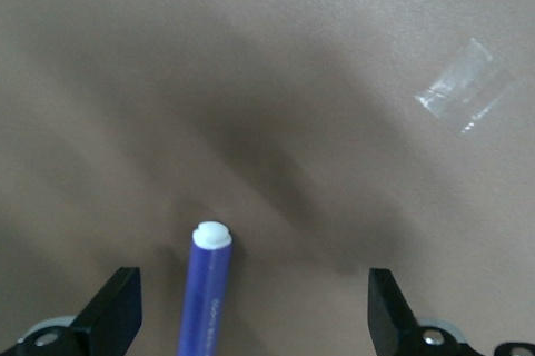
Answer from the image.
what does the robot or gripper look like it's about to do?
pick something up

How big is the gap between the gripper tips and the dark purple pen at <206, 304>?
2.3 centimetres

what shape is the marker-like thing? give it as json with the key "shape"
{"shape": "cylinder"}

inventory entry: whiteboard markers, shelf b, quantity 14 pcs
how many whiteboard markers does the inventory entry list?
the entry lists 14 pcs of whiteboard markers.

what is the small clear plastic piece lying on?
the clear plastic piece is lying on a plain greyish-beige surface.

